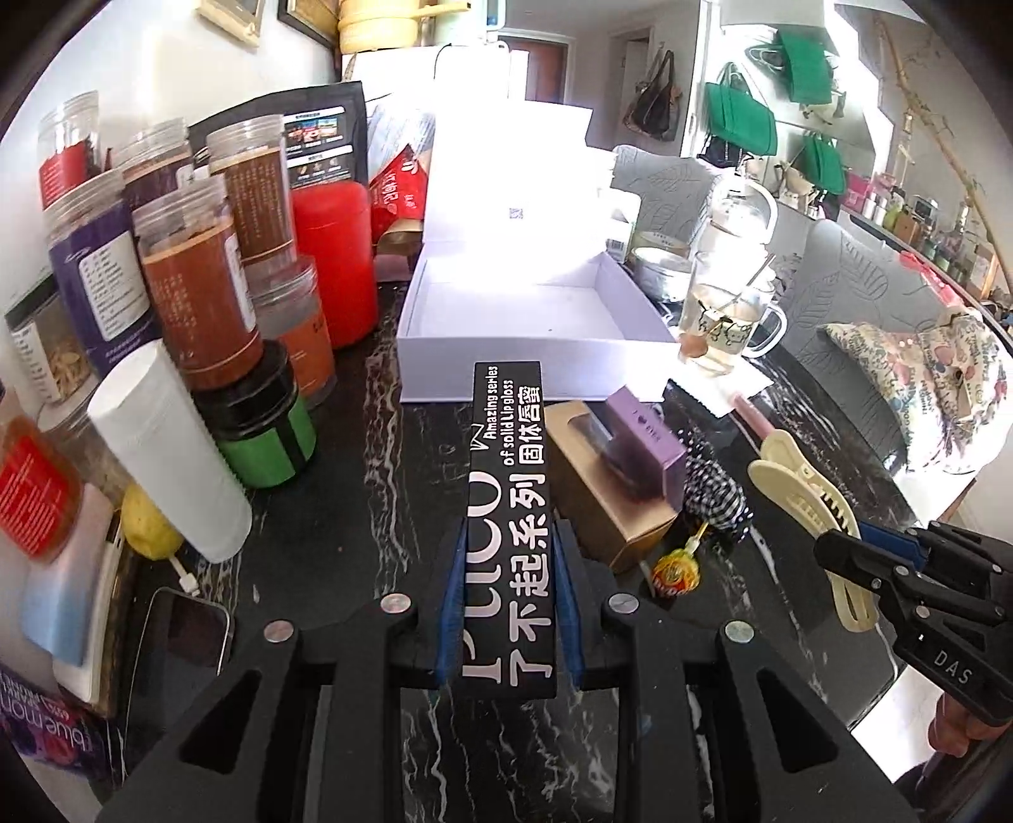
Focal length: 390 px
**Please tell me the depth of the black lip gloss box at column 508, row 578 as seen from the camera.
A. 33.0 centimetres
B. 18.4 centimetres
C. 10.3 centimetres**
C.

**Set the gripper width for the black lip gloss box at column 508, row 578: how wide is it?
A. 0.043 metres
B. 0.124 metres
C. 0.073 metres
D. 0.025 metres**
D.

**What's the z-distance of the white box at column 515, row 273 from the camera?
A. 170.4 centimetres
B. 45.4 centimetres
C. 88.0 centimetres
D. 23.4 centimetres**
B.

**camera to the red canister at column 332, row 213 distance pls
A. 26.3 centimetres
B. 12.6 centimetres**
A.

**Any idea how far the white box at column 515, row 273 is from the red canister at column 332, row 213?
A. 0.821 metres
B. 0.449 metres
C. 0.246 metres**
C.

